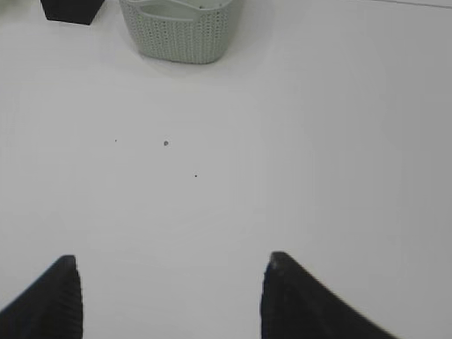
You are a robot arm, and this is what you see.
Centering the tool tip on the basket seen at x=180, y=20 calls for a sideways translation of 0.9 in to the right.
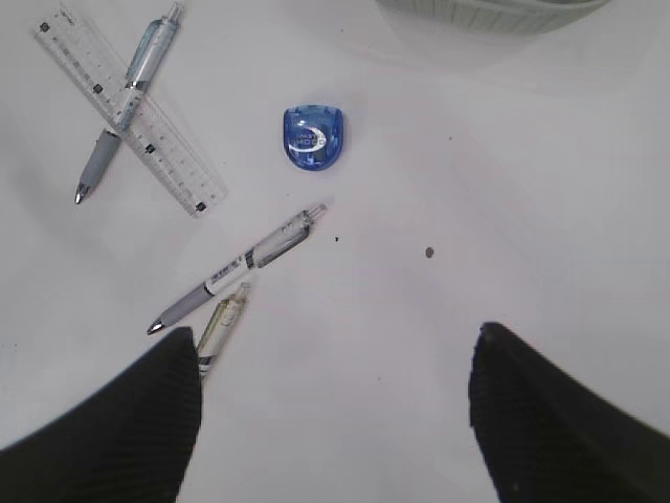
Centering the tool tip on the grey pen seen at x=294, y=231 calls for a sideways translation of 0.8 in to the left.
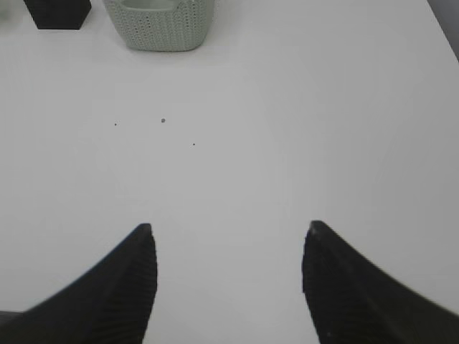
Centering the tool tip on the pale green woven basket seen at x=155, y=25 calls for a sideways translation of 3.6 in to the left.
